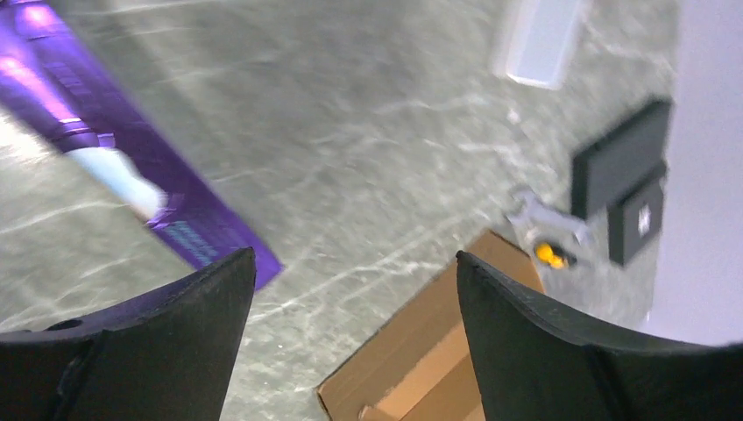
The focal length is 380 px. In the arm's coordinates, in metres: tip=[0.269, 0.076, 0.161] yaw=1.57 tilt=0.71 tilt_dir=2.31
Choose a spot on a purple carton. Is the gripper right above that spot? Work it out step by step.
Purple carton: pixel (60, 92)
Going straight down, the gripper lands at: (249, 162)
Error right in the picture ~ -0.087 m
Error up in the picture ~ 0.057 m
Picture right, in the arm's axes = (cos(yaw), sin(yaw)) = (cos(1.57), sin(1.57)) = (0.001, 1.000)
Picture up, in the arm's axes = (-sin(yaw), cos(yaw)) = (-1.000, 0.001)
Move = error right * picture right + error up * picture up = -0.087 * (0.001, 1.000) + 0.057 * (-1.000, 0.001) = (-0.057, -0.087) m
Goal = tip + move = (0.269, 0.076) + (-0.057, -0.087) = (0.212, -0.011) m
Distance to move = sqrt((-0.057)**2 + (-0.087)**2) = 0.104 m
Lined up (within 0.02 m)? 0.104 >= 0.02, so no
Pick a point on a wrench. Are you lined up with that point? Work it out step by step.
Wrench: pixel (534, 210)
Going straight down, the gripper lands at: (249, 162)
Error right in the picture ~ 0.330 m
Error up in the picture ~ -0.112 m
Picture right, in the arm's axes = (cos(yaw), sin(yaw)) = (cos(1.57), sin(1.57)) = (0.001, 1.000)
Picture up, in the arm's axes = (-sin(yaw), cos(yaw)) = (-1.000, 0.001)
Move = error right * picture right + error up * picture up = 0.330 * (0.001, 1.000) + (-0.112) * (-1.000, 0.001) = (0.112, 0.330) m
Goal = tip + move = (0.269, 0.076) + (0.112, 0.330) = (0.381, 0.406) m
Distance to move = sqrt(0.112**2 + 0.330**2) = 0.348 m
Lined up (within 0.02 m)? 0.348 >= 0.02, so no
